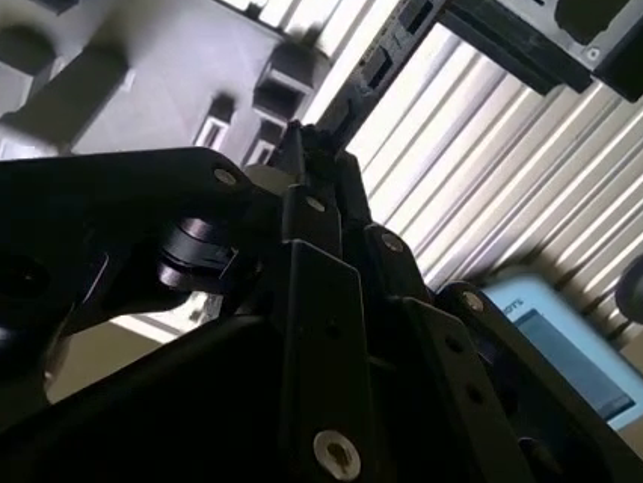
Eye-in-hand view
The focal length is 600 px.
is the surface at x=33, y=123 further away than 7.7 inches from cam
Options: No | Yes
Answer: Yes
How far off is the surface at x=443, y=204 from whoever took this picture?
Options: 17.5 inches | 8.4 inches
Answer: 17.5 inches
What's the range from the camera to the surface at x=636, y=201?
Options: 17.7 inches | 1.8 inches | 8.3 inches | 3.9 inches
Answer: 17.7 inches
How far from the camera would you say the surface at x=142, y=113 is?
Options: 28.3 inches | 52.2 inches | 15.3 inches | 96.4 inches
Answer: 15.3 inches
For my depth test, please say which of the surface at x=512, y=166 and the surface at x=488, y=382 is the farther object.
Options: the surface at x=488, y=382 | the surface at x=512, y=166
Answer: the surface at x=512, y=166
